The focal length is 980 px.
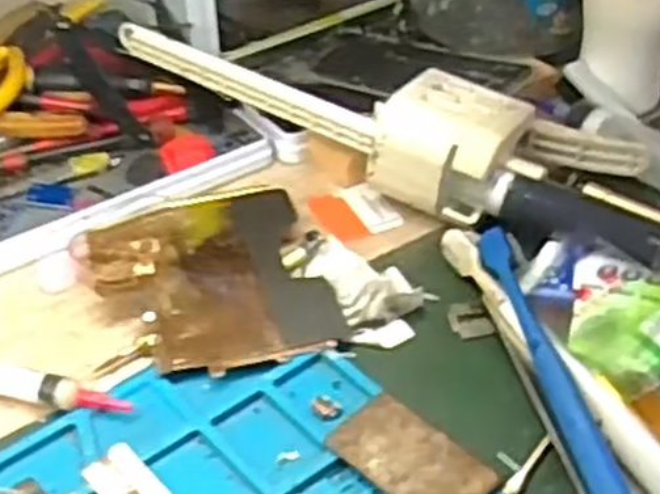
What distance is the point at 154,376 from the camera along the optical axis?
1.325 feet

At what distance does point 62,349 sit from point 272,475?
0.121 m

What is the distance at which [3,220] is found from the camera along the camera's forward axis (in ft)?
1.625

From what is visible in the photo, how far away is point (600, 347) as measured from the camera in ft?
1.312

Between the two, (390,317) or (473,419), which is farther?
(390,317)

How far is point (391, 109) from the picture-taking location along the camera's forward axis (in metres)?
0.473

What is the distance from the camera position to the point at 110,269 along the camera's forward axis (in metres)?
0.446

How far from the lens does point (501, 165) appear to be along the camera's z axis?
463 mm

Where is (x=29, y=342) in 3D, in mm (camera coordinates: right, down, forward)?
(-135, 43, 431)

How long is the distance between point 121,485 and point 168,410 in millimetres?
41

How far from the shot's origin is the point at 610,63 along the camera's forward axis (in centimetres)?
55.6

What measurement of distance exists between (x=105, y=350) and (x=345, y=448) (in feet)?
0.402

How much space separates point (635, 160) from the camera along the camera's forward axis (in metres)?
0.496

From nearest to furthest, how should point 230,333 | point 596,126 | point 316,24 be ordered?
1. point 230,333
2. point 596,126
3. point 316,24

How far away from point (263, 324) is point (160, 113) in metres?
0.185

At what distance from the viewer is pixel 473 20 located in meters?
0.588

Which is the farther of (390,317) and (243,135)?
(243,135)

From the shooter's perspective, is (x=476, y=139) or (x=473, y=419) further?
(x=476, y=139)

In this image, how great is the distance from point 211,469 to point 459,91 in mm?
233

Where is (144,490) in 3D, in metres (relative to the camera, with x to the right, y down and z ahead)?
(-0.070, 0.092, 0.359)

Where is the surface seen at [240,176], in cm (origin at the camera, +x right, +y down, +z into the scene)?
(-4.8, -3.7, 52.1)

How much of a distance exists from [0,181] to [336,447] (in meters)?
0.261

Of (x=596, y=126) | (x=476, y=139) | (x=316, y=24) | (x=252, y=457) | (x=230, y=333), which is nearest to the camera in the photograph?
(x=252, y=457)
